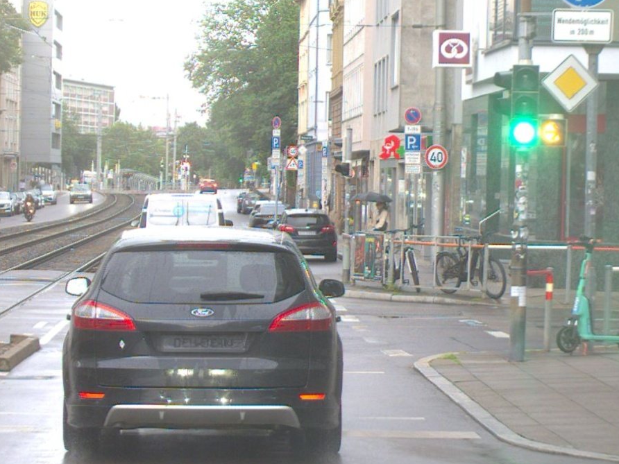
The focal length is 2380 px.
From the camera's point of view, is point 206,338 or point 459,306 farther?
point 459,306

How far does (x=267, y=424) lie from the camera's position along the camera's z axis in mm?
14239

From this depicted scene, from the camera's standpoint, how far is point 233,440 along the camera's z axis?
1414 centimetres

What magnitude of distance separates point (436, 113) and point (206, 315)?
149 ft

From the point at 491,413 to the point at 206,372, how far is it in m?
4.87

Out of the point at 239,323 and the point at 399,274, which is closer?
the point at 239,323

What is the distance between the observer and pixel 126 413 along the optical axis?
554 inches

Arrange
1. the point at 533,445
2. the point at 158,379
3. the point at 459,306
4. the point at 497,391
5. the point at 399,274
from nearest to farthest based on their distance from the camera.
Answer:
1. the point at 158,379
2. the point at 533,445
3. the point at 497,391
4. the point at 459,306
5. the point at 399,274

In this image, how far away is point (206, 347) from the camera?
1416 centimetres

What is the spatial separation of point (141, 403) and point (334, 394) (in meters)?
1.17

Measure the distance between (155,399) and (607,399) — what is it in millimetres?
6383

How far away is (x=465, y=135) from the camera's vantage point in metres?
59.0

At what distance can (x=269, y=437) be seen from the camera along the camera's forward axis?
14.9m

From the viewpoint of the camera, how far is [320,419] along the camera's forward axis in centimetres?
1419

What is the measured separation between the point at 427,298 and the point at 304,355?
27.7 metres

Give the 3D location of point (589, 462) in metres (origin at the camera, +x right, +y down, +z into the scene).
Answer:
(1.81, 1.48, 15.42)

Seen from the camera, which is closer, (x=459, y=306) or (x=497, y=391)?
(x=497, y=391)

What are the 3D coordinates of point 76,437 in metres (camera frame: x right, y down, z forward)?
(-1.41, 1.24, 14.31)

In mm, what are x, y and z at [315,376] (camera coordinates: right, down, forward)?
(34, 861, 14224)

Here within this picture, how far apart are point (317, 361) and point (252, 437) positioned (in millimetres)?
1042

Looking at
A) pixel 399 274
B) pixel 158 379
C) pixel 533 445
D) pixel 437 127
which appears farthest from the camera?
pixel 437 127

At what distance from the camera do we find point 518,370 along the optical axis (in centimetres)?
2304

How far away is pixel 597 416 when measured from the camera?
1820 centimetres
